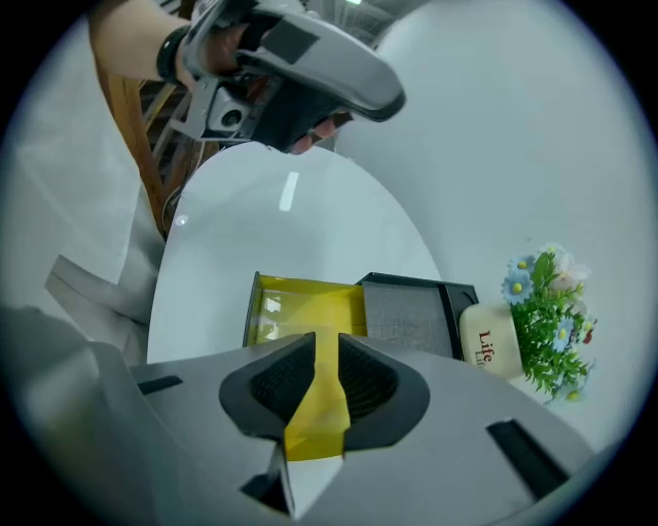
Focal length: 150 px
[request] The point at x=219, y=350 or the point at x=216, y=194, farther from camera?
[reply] The point at x=216, y=194
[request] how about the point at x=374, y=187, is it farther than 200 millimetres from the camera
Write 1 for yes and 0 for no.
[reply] 1
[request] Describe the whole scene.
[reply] A gripper with dark pads reaches over a white table, where a box with a yellow interior sits next to a dark grey section. To the right is a cream pot with writing on it, holding green leaves and blue and white flowers. At the top, a person's hand holds another grey and black handheld device.
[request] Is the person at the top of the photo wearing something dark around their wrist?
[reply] Yes, a dark band.
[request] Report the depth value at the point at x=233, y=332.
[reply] Roughly 164 millimetres
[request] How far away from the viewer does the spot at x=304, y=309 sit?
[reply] Roughly 202 millimetres
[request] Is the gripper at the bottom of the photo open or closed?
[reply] It is open.
